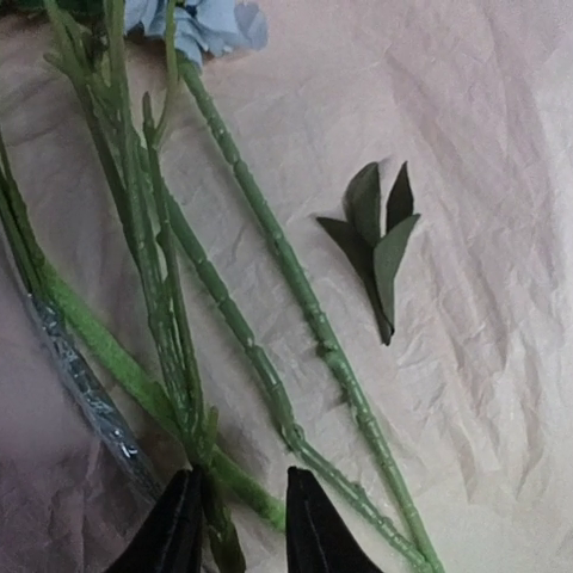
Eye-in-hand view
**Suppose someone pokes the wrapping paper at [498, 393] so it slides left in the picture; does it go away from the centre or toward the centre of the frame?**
Toward the centre.

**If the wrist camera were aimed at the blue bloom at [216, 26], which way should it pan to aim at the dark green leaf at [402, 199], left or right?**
Right.

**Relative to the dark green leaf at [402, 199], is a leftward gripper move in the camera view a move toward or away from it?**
Away from.

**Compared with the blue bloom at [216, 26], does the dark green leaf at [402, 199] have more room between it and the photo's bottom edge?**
No.

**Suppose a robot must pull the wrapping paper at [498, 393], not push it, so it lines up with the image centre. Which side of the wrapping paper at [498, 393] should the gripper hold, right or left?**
Left.

